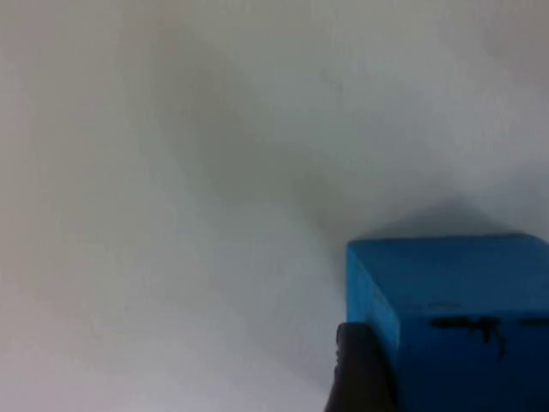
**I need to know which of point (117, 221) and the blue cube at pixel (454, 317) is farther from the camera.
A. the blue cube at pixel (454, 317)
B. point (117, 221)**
B.

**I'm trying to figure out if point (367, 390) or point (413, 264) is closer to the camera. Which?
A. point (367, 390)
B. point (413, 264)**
A.

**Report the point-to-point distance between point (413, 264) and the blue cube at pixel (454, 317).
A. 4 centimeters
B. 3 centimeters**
B.

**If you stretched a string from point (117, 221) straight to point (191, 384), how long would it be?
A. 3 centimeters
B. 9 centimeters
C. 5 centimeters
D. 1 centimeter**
C.

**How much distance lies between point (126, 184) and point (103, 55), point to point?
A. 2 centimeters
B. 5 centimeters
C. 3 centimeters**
C.

